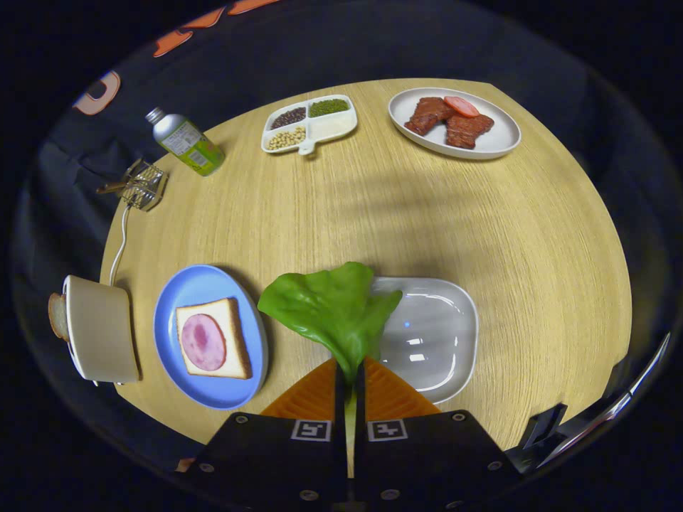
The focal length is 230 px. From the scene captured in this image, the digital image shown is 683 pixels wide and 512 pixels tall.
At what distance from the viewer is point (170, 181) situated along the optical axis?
412 millimetres

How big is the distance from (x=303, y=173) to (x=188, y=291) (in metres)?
0.245

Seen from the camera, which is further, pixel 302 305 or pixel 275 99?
pixel 275 99

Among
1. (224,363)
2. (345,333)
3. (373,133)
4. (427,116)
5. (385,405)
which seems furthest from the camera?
(373,133)

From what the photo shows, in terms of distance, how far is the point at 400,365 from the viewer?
18.8 cm

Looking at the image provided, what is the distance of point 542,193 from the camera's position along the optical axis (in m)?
0.209

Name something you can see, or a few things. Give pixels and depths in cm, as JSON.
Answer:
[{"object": "blue plate", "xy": [205, 285], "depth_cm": 26.4}, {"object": "white tray", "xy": [442, 338], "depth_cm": 18.7}]

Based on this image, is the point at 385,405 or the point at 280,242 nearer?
the point at 385,405

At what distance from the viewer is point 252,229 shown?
0.289 meters

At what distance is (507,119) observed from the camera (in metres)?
0.232

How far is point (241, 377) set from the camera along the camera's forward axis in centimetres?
20.7

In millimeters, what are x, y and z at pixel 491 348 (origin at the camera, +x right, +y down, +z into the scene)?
(145, 102, 175)

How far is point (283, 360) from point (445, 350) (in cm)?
16.6

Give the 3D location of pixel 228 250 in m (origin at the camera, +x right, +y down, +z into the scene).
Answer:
(-0.153, -0.009, 0.288)

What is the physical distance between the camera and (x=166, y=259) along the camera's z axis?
0.322 m

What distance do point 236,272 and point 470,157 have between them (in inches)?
13.20

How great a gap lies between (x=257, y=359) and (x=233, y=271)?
0.128 meters

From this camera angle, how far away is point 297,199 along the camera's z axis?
28.8 cm
